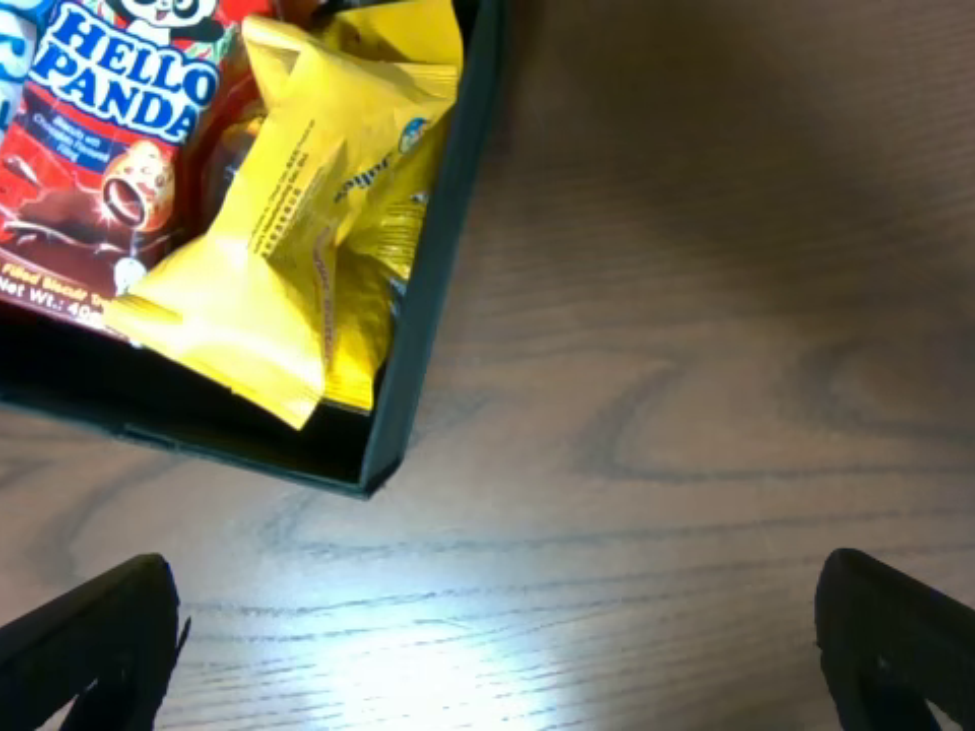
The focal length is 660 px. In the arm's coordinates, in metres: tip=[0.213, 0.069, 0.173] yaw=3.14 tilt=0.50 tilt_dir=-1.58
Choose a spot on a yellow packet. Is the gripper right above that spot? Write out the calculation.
Yellow packet: at (228, 307)
Spot straight below the gripper: (486, 476)
Error right in the picture ≈ -0.073 m
Error up in the picture ≈ 0.057 m
Picture right, in the arm's axes = (cos(yaw), sin(yaw)) = (cos(3.14), sin(3.14)) = (-1.000, 0.002)
Picture up, in the arm's axes = (-sin(yaw), cos(yaw)) = (-0.002, -1.000)
Move = error right · picture right + error up · picture up = -0.073 · (-1.000, 0.002) + 0.057 · (-0.002, -1.000) = (0.073, -0.057) m
Goal = tip + move = (0.213, 0.069) + (0.073, -0.057) = (0.286, 0.012) m
Distance to move = √(0.073² + (-0.057)²) = 0.093 m
Lined up (within 0.02 m)? 0.093 ≥ 0.02, so no
